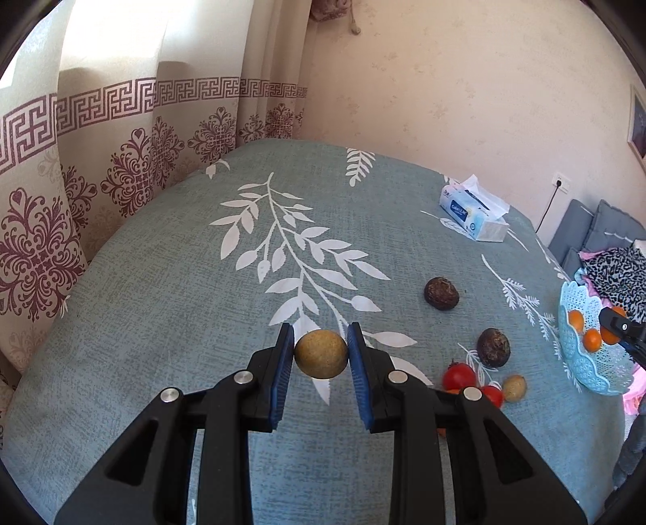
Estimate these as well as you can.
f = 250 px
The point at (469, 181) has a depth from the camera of forty-two centimetres.
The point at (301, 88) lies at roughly eighty-eight centimetres from the camera.
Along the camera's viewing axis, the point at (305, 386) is sixteen centimetres out.
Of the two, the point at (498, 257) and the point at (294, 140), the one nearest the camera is the point at (498, 257).
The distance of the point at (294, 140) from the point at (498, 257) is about forty-nine centimetres.
